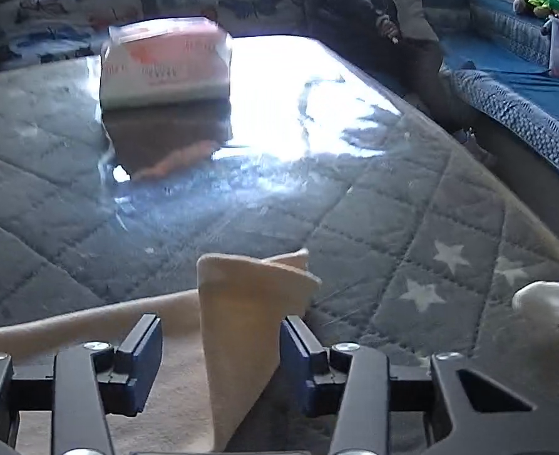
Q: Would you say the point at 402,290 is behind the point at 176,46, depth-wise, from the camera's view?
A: Nope
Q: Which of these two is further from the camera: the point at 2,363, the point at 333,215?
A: point at 333,215
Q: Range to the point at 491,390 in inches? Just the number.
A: 3.1
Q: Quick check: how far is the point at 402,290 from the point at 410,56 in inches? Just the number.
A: 58.4
